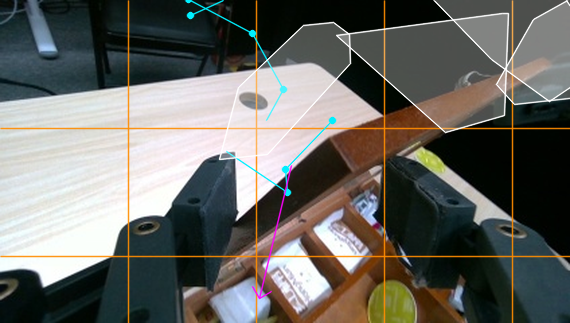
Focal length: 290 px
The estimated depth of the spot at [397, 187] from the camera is 8.4 centimeters.
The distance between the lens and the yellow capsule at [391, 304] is 26.8 centimeters.
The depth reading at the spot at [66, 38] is 144.7 centimeters.
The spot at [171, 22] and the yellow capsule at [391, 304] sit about 111.3 centimeters from each other.
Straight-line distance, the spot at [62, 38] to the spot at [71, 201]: 160.5 centimeters.
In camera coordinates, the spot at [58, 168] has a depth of 29.6 centimeters.
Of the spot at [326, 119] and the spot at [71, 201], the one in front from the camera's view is the spot at [71, 201].
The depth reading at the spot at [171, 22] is 103.5 centimeters.
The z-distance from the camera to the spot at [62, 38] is 143.6 centimeters.
